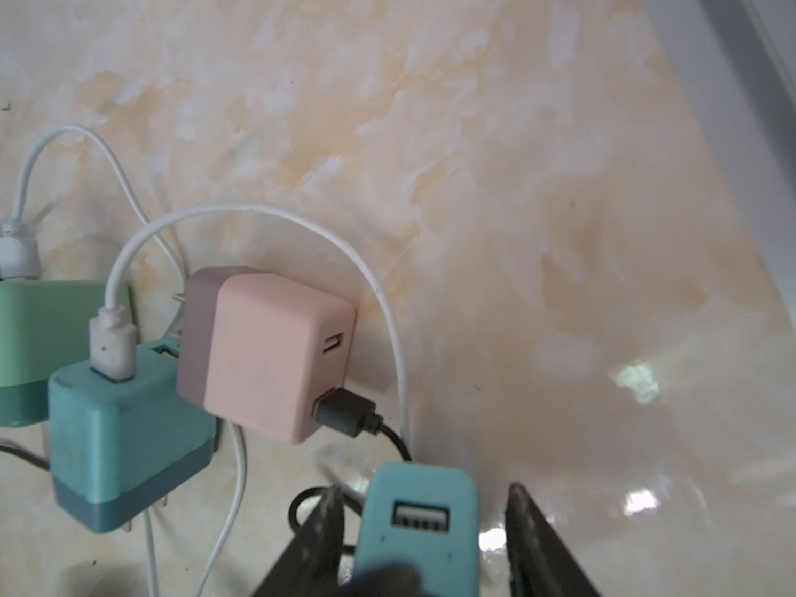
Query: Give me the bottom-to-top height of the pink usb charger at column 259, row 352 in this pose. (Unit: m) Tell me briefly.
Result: It's 0.027 meters tall.
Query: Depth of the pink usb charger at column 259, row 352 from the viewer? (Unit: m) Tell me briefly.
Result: 0.102 meters.
